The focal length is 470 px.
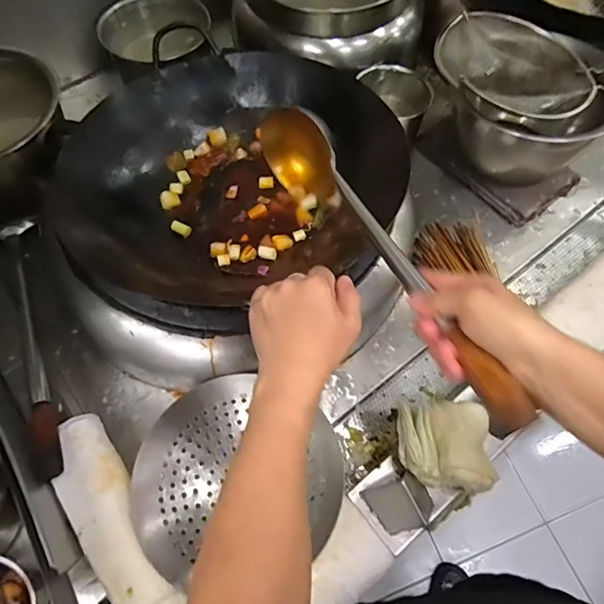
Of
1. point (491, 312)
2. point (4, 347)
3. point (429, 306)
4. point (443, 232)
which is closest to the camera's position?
point (491, 312)

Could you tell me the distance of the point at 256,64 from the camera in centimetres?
70.2

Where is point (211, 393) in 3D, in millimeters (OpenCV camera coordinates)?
(-112, 113, 585)

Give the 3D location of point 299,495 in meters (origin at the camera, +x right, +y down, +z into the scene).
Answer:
(-0.002, 0.143, 0.349)

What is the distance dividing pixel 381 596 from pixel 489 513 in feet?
1.14

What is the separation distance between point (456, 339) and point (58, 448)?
1.515 ft

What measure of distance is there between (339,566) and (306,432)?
21.7 cm

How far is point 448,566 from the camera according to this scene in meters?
1.15

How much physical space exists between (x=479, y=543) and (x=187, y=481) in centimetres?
93.9

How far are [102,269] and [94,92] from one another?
1.887ft

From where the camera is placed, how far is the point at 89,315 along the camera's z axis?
23.65 inches

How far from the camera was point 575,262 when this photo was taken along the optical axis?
0.73 m

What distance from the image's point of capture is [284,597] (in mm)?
310

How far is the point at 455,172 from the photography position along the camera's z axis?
0.82 m

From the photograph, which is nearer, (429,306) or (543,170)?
(429,306)

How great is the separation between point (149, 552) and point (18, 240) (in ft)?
1.62

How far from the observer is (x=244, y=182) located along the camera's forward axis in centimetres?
70.7

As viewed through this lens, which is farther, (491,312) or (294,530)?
(491,312)

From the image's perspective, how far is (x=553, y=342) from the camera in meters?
0.35

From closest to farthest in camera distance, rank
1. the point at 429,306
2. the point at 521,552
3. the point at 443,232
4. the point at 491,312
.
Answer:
the point at 491,312 → the point at 429,306 → the point at 443,232 → the point at 521,552

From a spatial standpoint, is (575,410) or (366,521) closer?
(575,410)

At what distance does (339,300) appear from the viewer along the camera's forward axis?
0.43 m

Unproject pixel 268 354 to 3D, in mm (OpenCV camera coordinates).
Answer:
(-30, 46, 411)
